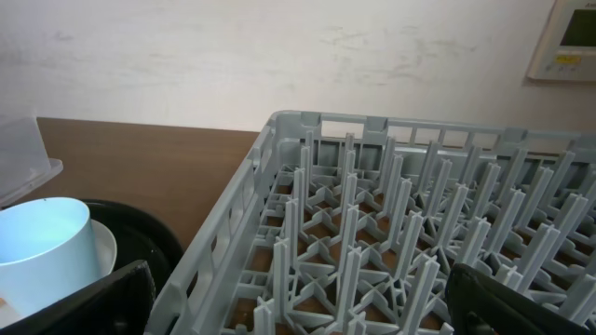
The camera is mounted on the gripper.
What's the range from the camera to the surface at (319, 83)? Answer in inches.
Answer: 22.4
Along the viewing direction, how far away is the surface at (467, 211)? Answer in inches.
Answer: 15.5
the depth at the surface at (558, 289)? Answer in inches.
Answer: 11.2
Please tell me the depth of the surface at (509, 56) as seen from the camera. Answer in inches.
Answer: 20.0
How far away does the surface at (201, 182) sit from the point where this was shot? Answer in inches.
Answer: 18.2
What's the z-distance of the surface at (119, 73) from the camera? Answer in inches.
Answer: 24.0
